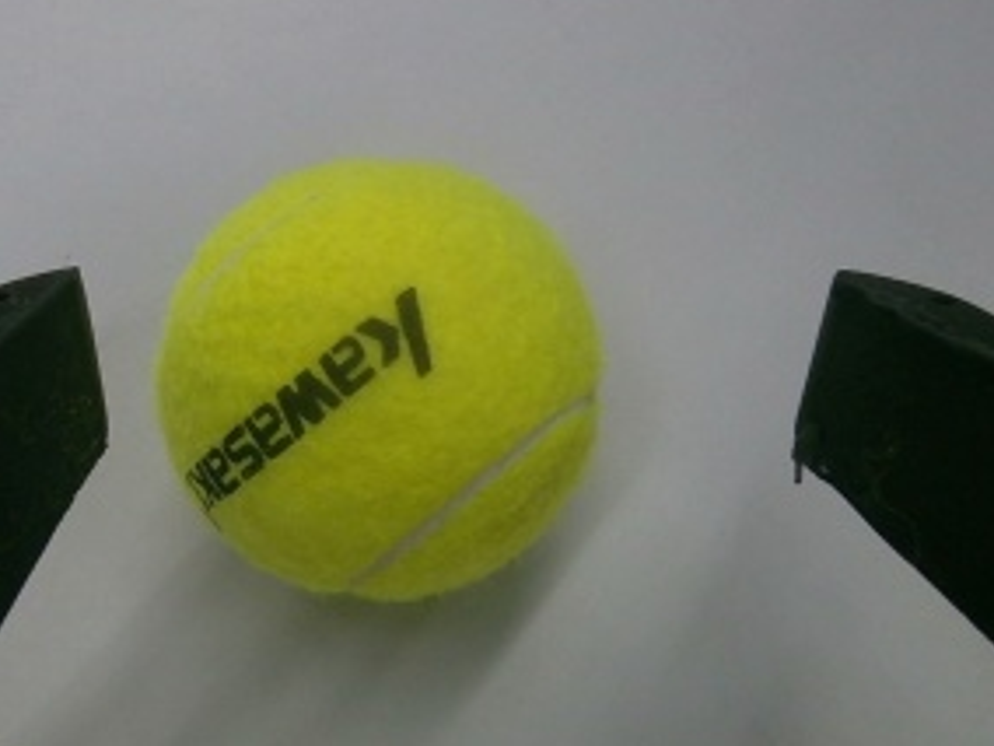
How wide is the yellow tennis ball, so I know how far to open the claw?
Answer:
about 5.9 centimetres
